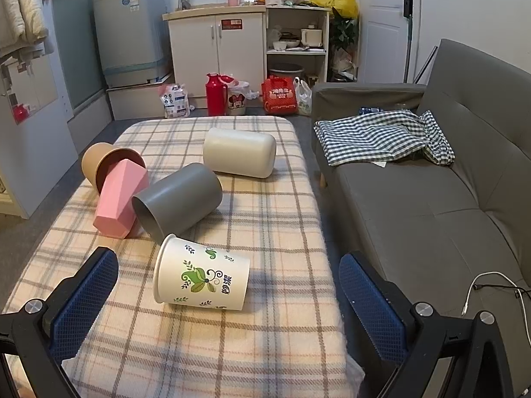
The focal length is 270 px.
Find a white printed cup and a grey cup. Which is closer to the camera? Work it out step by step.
White printed cup: pixel (192, 274), depth ≈ 21.5 cm
Grey cup: pixel (170, 206), depth ≈ 29.4 cm
Depths: 21.5 < 29.4
Closer to the camera: white printed cup
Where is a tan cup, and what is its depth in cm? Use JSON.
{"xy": [101, 157], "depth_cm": 34.4}
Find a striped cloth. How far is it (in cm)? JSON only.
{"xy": [379, 136], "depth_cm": 84.5}
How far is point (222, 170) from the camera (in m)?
0.422
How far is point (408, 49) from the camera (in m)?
0.978
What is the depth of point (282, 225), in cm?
33.4
